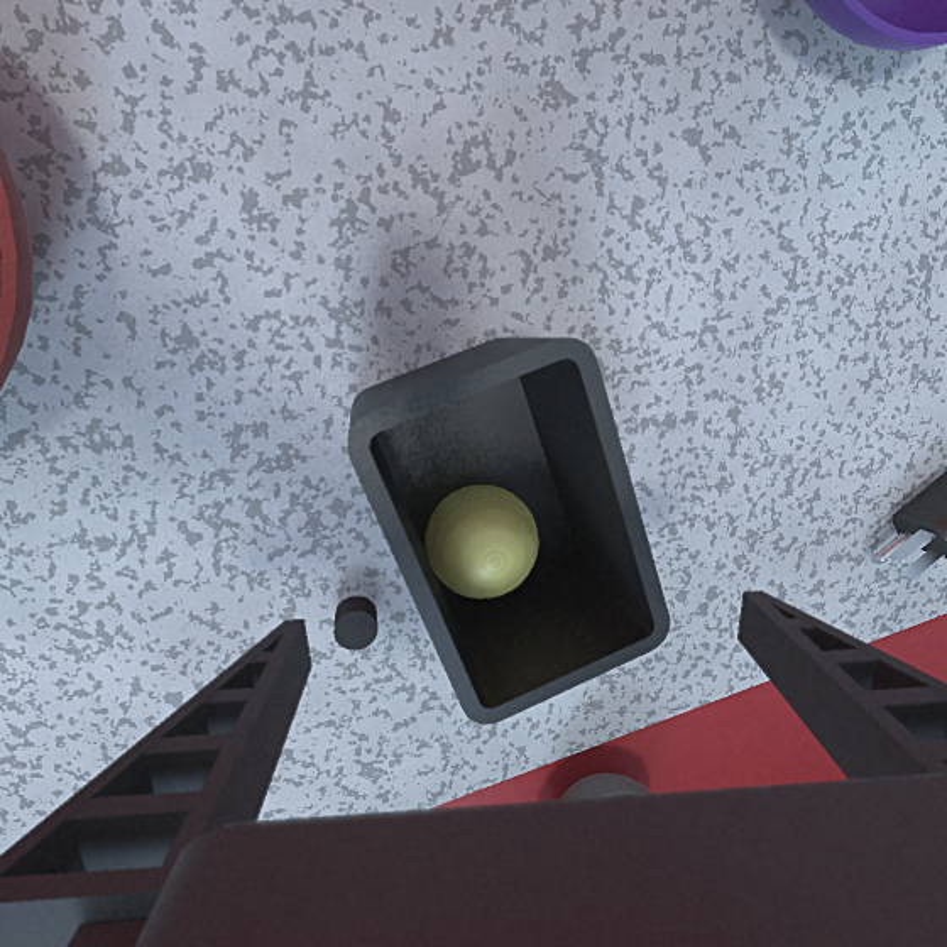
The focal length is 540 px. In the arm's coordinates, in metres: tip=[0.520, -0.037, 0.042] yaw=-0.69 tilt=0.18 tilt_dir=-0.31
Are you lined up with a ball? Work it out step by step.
Ball: pixel (481, 541)
Going straight down, the gripper lands at: (486, 559)
Offset right in the picture: about -0.001 m
Offset up in the picture: about 0.006 m
Picture right, in the arm's axes = (cos(yaw), sin(yaw)) = (cos(-0.69), sin(-0.69)) = (0.771, -0.637)
Picture up, in the arm's axes = (-sin(yaw), cos(yaw)) = (0.637, 0.771)
Move = offset right * picture right + offset up * picture up = -0.001 * (0.771, -0.637) + 0.006 * (0.637, 0.771) = (0.003, 0.005) m
Target = tip + move = (0.520, -0.037) + (0.003, 0.005) = (0.523, -0.032) m
Length of the move = sqrt(0.003^2 + 0.005^2) = 0.006 m
Lined up (within 0.02 m)? 0.006 < 0.02, so yes
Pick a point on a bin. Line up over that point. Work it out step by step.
Bin: pixel (567, 491)
Going straight down, the gripper lands at: (486, 559)
Offset right in the picture: about 0.037 m
Offset up in the picture: about 0.012 m
Picture right, in the arm's axes = (cos(yaw), sin(yaw)) = (cos(-0.69), sin(-0.69)) = (0.771, -0.637)
Picture up, in the arm's axes = (-sin(yaw), cos(yaw)) = (0.637, 0.771)
Move = offset right * picture right + offset up * picture up = 0.037 * (0.771, -0.637) + 0.012 * (0.637, 0.771) = (0.036, -0.014) m
Target = tip + move = (0.520, -0.037) + (0.036, -0.014) = (0.556, -0.051) m
Length of the move = sqrt(0.036^2 + (-0.014)^2) = 0.039 m
Already lined up (within 0.02 m)? 0.039 >= 0.02, so no
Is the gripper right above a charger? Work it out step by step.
Charger: pixel (920, 530)
Going straight down, the gripper lands at: (486, 559)
Offset right in the picture: about 0.202 m
Offset up in the picture: about -0.024 m, ignoring height (the point only appears above the landing spot because of the viewpoint)
Picture right, in the arm's axes = (cos(yaw), sin(yaw)) = (cos(-0.69), sin(-0.69)) = (0.771, -0.637)
Picture up, in the arm's axes = (-sin(yaw), cos(yaw)) = (0.637, 0.771)
Move = offset right * picture right + offset up * picture up = 0.202 * (0.771, -0.637) + (-0.024) * (0.637, 0.771) = (0.140, -0.147) m
Target = tip + move = (0.520, -0.037) + (0.140, -0.147) = (0.660, -0.184) m
Length of the move = sqrt(0.140^2 + (-0.147)^2) = 0.203 m
Lined up (within 0.02 m)? 0.203 >= 0.02, so no
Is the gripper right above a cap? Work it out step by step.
Cap: pixel (355, 623)
Going straight down, the gripper lands at: (486, 559)
Offset right in the picture: about -0.044 m
Offset up in the picture: about -0.031 m
Picture right, in the arm's axes = (cos(yaw), sin(yaw)) = (cos(-0.69), sin(-0.69)) = (0.771, -0.637)
Picture up, in the arm's axes = (-sin(yaw), cos(yaw)) = (0.637, 0.771)
Move = offset right * picture right + offset up * picture up = -0.044 * (0.771, -0.637) + (-0.031) * (0.637, 0.771) = (-0.054, 0.004) m
Target = tip + move = (0.520, -0.037) + (-0.054, 0.004) = (0.466, -0.033) m
Length of the move = sqrt((-0.054)^2 + 0.004^2) = 0.054 m
Lined up (within 0.02 m)? 0.054 >= 0.02, so no
